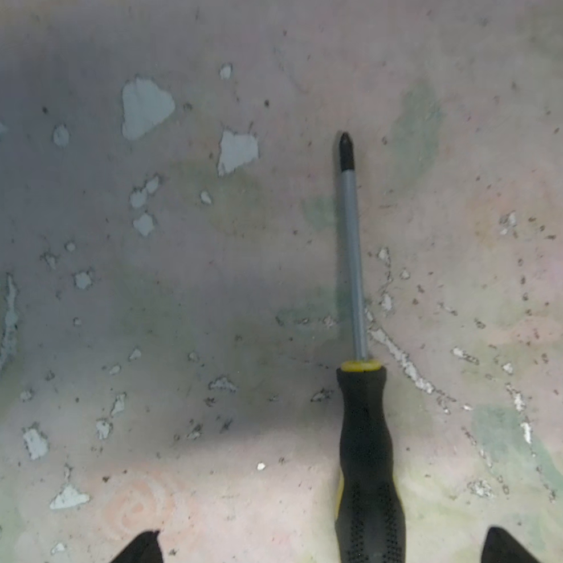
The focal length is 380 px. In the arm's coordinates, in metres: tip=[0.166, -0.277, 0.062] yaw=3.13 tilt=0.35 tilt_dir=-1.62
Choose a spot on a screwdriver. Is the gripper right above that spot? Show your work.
Screwdriver: at (368, 485)
Going straight down, the gripper lands at: (318, 436)
Gap right in the picture: about 0.017 m
Gap up in the picture: about -0.008 m
Picture right, in the arm's axes = (cos(yaw), sin(yaw)) = (cos(3.13), sin(3.13)) = (-1.000, 0.012)
Picture up, in the arm's axes = (-sin(yaw), cos(yaw)) = (-0.012, -1.000)
Move = gap right * picture right + gap up * picture up = 0.017 * (-1.000, 0.012) + (-0.008) * (-0.012, -1.000) = (-0.017, 0.008) m
New position = tip + move = (0.166, -0.277) + (-0.017, 0.008) = (0.149, -0.269) m
Length of the move = sqrt((-0.017)^2 + 0.008^2) = 0.019 m
Lined up (within 0.02 m)? 0.019 < 0.02, so yes
